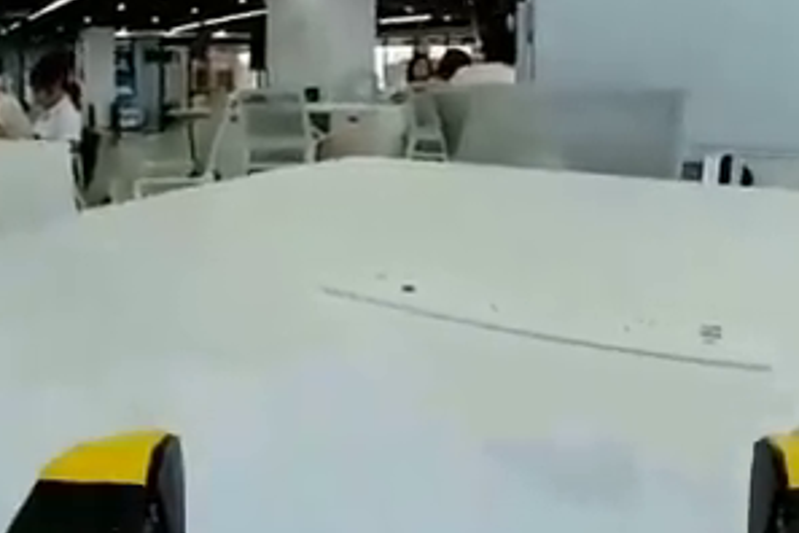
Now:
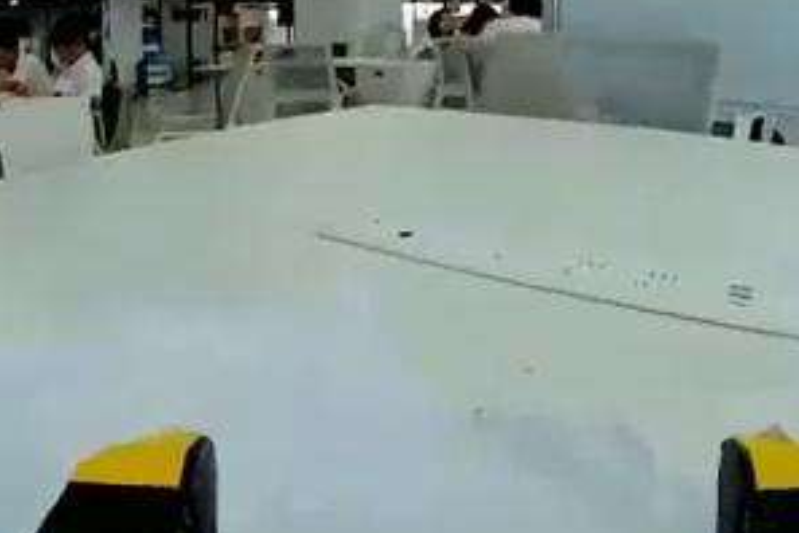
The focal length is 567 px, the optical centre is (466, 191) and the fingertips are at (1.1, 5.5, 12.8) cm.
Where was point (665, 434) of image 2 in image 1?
[653, 457]
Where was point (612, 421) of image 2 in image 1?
[602, 451]
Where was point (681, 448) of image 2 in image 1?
[667, 468]
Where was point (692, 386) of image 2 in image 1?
[672, 417]
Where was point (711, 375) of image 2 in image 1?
[689, 407]
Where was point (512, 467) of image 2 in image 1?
[505, 497]
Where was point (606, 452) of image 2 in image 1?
[604, 475]
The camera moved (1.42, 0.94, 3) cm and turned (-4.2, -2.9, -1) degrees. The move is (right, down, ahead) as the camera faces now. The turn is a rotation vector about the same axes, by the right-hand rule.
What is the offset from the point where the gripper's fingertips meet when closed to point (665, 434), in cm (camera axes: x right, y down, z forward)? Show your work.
In image 1: (653, 457)
Lens distortion: too large to triangulate
Estimated depth ≈ 16.5 cm
Right of the camera ≈ 6.5 cm
Down from the camera ≈ 7.9 cm
Offset = (right, down, depth) − fingertips = (6.5, 7.9, 16.5) − (1.1, 5.5, 12.8) = (5.4, 2.4, 3.7) cm
Between the fingers? no
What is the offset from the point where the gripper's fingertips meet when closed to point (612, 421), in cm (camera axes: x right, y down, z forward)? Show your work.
In image 1: (602, 451)
Lens distortion: too large to triangulate
Estimated depth ≈ 17.4 cm
Right of the camera ≈ 4.9 cm
Down from the camera ≈ 7.7 cm
Offset = (right, down, depth) − fingertips = (4.9, 7.7, 17.4) − (1.1, 5.5, 12.8) = (3.8, 2.2, 4.6) cm
Between the fingers? no
